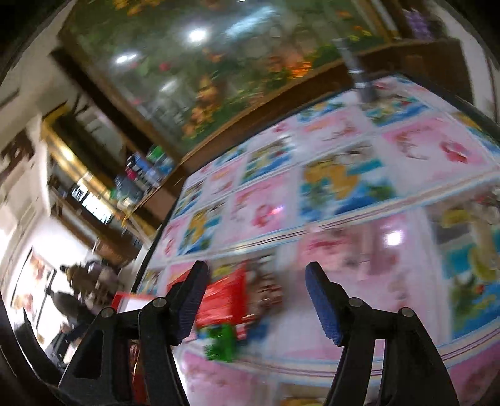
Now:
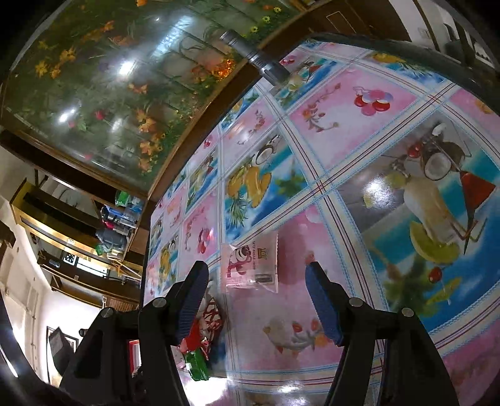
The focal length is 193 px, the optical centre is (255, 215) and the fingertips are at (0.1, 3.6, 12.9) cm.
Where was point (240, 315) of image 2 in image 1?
[302, 296]
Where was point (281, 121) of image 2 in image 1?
[373, 135]
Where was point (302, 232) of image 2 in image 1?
[390, 232]
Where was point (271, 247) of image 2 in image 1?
[359, 237]
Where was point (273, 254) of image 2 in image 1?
[360, 244]
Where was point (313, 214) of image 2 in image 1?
[401, 220]
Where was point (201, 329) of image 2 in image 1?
[248, 304]
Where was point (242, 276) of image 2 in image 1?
[328, 256]
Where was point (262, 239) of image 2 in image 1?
[347, 229]
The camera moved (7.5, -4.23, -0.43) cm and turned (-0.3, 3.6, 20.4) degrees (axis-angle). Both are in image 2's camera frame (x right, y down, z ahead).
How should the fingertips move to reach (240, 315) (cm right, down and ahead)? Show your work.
Same point in image 1: (302, 296)
Lens distortion: too large to triangulate
Depth ≈ 17.7 cm
Right of the camera ≈ -1.5 cm
Down from the camera ≈ 10.2 cm
From the fingertips = (right, down, depth) - fingertips = (-1.5, 10.2, 17.7) - (0.1, 3.6, 12.9) = (-1.6, 6.6, 4.8) cm
Between the fingers? no
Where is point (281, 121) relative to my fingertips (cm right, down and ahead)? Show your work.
Same point in image 1: (373, 135)
Lens distortion: too large to triangulate
Depth ≈ 25.4 cm
Right of the camera ≈ 3.8 cm
Down from the camera ≈ -13.7 cm
From the fingertips = (right, down, depth) - fingertips = (3.8, -13.7, 25.4) - (0.1, 3.6, 12.9) = (3.7, -17.3, 12.5) cm
Between the fingers? no
